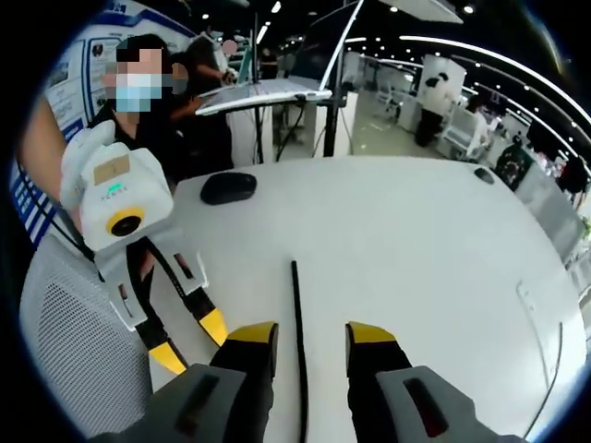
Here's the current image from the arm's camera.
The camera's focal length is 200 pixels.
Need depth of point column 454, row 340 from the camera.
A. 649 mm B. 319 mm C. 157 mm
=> C
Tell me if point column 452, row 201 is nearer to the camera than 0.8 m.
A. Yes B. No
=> A
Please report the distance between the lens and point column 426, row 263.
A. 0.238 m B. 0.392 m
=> A
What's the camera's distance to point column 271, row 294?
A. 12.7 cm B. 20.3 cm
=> B
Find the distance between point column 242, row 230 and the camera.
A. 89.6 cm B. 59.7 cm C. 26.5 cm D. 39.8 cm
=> C
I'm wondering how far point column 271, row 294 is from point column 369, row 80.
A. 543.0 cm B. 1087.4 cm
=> A
